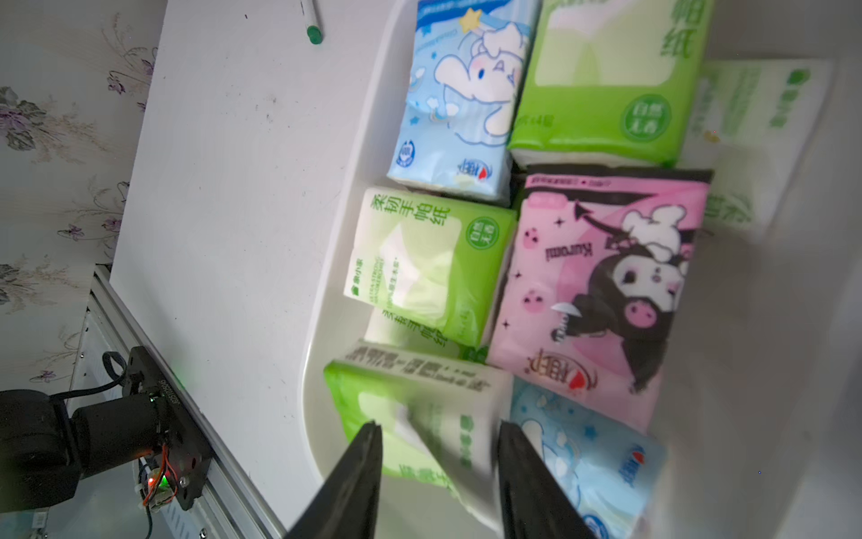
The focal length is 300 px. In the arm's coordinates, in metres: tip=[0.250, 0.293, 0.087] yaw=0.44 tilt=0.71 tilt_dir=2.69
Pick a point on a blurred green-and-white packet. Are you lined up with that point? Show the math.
Blurred green-and-white packet: pixel (420, 405)
Going straight down, the gripper lands at: (432, 440)
Offset right in the picture ≈ -0.002 m
Offset up in the picture ≈ 0.011 m
Picture right, in the arm's axes = (cos(yaw), sin(yaw)) = (cos(0.44), sin(0.44)) = (0.905, 0.426)
Picture up, in the arm's axes = (-sin(yaw), cos(yaw)) = (-0.426, 0.905)
Move = offset right * picture right + offset up * picture up = -0.002 * (0.905, 0.426) + 0.011 * (-0.426, 0.905) = (-0.006, 0.009) m
New position = tip + move = (0.250, 0.293) + (-0.006, 0.009) = (0.244, 0.302) m
Distance to move = sqrt((-0.006)^2 + 0.009^2) = 0.011 m
Lined up (within 0.02 m)? 0.011 < 0.02, so yes
